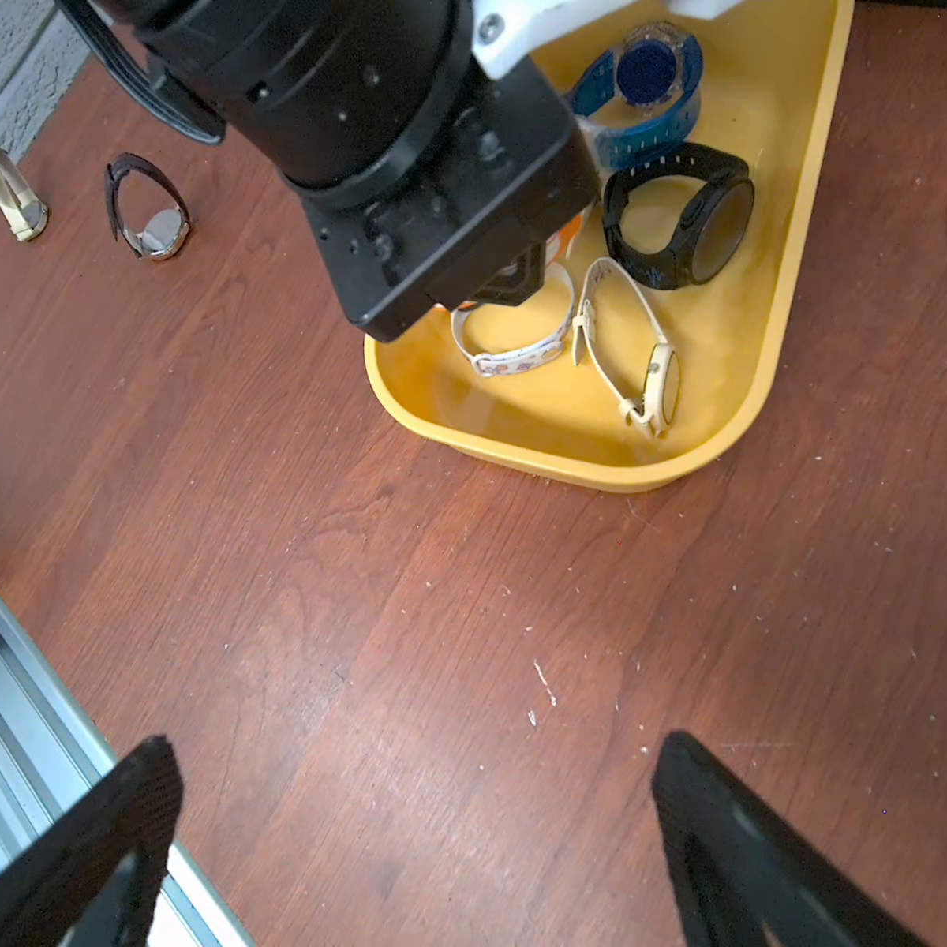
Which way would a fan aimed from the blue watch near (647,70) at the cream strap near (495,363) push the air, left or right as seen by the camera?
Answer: left
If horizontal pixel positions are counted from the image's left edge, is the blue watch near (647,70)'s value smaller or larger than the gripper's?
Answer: larger
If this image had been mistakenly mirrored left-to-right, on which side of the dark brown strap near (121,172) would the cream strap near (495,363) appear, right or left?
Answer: left
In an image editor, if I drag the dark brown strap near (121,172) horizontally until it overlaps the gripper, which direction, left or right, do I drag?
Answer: right
